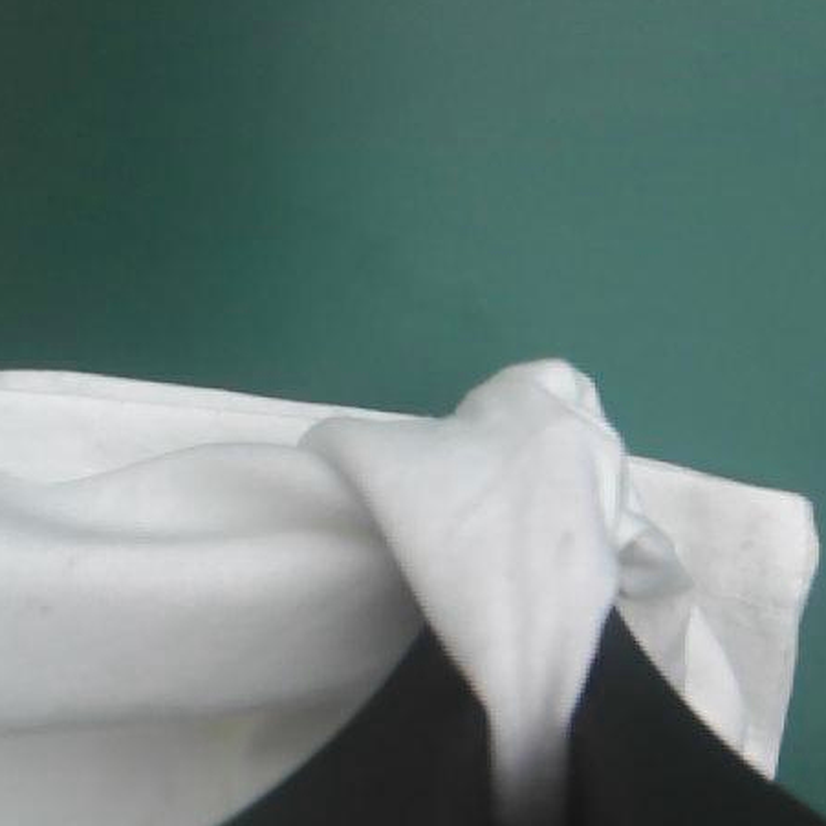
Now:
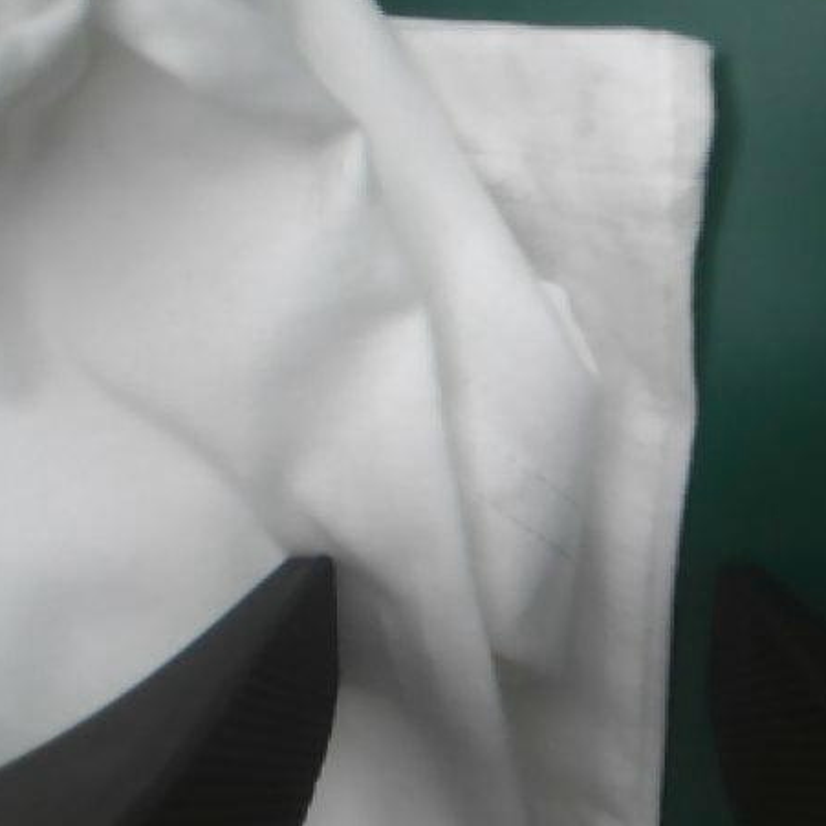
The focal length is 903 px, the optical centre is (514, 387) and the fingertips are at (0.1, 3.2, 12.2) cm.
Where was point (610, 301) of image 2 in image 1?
[739, 659]
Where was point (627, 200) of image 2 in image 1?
[771, 593]
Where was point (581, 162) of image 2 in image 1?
[736, 564]
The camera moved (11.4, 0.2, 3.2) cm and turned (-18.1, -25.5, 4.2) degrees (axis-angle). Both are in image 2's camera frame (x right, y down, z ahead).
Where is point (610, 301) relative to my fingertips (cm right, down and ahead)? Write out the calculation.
Same point in image 1: (739, 659)
Lens distortion: small
With the camera's turn undone = (739, 659) rotated by (18.1, 25.5, -4.2) degrees = (1249, 354)
Disparity in x = 1249 − 610 = 639 px
Pixels from centre = 1249 − 514 = 735 px
Depth = (focal length × move right − pixels from centre × move ahead) ÷ disparity = (903 × 11.4 − 735 × 3.2) ÷ 639 = (10294.2 − 2352) ÷ 639 = 7942.2 ÷ 639 = 12.4 cm
Right of the camera = (x − centre x) × depth ÷ focal length = (610 − 514) × 12.4 ÷ 903 = 1.3 cm
Down from the camera = (y − centre y) × depth ÷ focal length = (301 − 387) × 12.4 ÷ 903 = -1.2 cm
Offset = (right, down, depth) − fingertips = (1.3, -1.2, 12.4) − (0.1, 3.2, 12.2) = (1.2, -4.4, 0.2) cm
Would the fingertips close on that exact spot? no
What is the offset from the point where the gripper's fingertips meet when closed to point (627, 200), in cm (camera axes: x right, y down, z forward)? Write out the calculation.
Same point in image 1: (771, 593)
Lens distortion: small
With the camera's turn undone = (771, 593) rotated by (18.1, 25.5, -4.2) degrees = (1307, 274)
Disparity in x = 1307 − 627 = 680 px
Pixels from centre = 1307 − 514 = 793 px
Depth = (focal length × move right − pixels from centre × move ahead) ÷ disparity = (903 × 11.4 − 793 × 3.2) ÷ 680 = (10294.2 − 2537.6) ÷ 680 = 7756.6 ÷ 680 = 11.4 cm
Right of the camera = (x − centre x) × depth ÷ focal length = (627 − 514) × 11.4 ÷ 903 = 1.4 cm
Down from the camera = (y − centre y) × depth ÷ focal length = (200 − 387) × 11.4 ÷ 903 = -2.4 cm
Offset = (right, down, depth) − fingertips = (1.4, -2.4, 11.4) − (0.1, 3.2, 12.2) = (1.3, -5.6, -0.8) cm
Would the fingertips close on that exact spot? no
